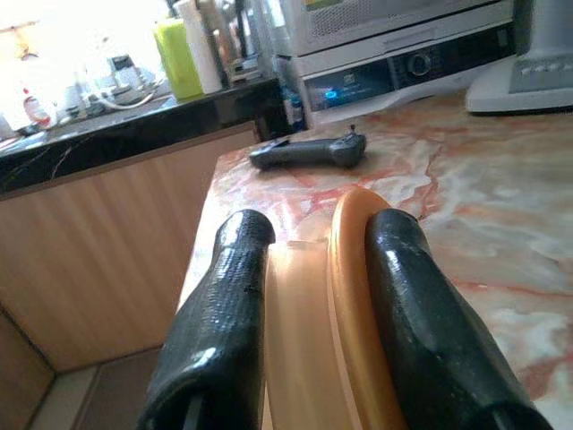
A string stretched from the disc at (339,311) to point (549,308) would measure 25.1 centimeters.
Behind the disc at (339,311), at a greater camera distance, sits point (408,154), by 47.8 centimeters.
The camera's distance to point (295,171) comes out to 61.1 centimeters.
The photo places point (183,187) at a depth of 105.0 centimeters.
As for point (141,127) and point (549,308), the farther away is point (141,127).
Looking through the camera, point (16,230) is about 104.5 centimeters away.
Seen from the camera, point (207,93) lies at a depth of 100.8 centimeters.
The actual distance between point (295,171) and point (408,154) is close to 18.4 centimeters.
